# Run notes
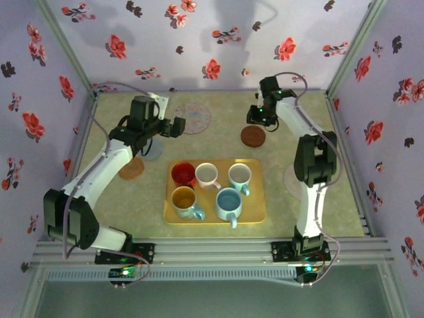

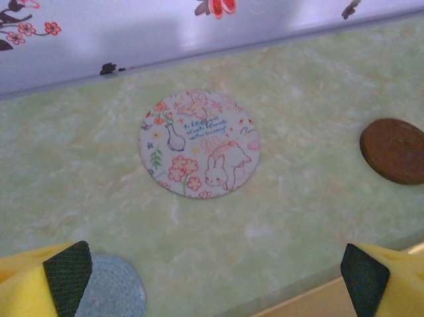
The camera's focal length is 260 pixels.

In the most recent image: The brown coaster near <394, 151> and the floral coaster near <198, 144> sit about 286 millimeters from each other.
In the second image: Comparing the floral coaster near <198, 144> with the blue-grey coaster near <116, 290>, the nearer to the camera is the blue-grey coaster.
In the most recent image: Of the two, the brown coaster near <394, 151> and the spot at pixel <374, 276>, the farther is the brown coaster near <394, 151>.
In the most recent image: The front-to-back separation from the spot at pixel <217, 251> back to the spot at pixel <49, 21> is 47 millimeters.
